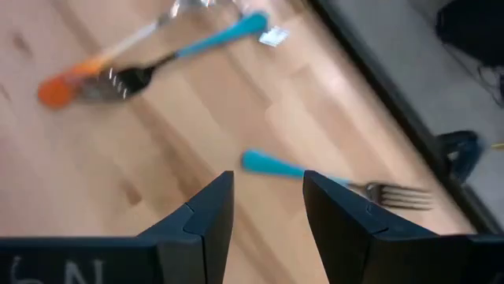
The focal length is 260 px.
Q1. Approaching the orange-handled fork @ x=57, y=92 to sweep it over to the teal-handled fork @ x=272, y=164: come at it from the left or right, in camera terms?
A1. left

Q2. Is it accurate to tell a viewer of this photo that the orange-handled fork @ x=57, y=92 sits on the left side of the teal-handled fork @ x=272, y=164?
A2. yes

